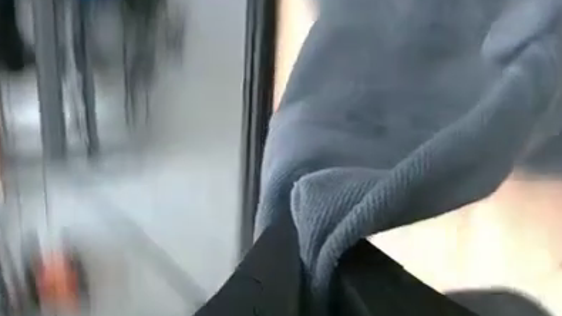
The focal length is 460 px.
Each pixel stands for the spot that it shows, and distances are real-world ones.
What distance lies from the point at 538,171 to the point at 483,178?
186mm

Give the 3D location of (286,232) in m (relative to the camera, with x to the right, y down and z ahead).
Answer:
(0.001, 0.015, 0.093)

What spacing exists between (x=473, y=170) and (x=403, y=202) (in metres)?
0.025

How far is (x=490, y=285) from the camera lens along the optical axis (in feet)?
0.996

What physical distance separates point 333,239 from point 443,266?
0.268 m

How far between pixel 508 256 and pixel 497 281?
0.75 inches

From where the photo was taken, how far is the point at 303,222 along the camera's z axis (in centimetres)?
9.6

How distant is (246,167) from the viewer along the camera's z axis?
47.5 centimetres

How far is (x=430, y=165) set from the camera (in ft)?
0.326

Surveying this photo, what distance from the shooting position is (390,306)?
0.064 meters

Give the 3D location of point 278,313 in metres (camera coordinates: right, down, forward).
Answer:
(0.000, 0.021, 0.062)

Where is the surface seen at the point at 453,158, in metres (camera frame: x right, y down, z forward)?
(0.038, 0.000, 0.104)

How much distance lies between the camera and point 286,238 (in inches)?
3.55

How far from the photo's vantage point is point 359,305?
6.7 cm

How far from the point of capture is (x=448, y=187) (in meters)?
0.103

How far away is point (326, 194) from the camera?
0.317ft
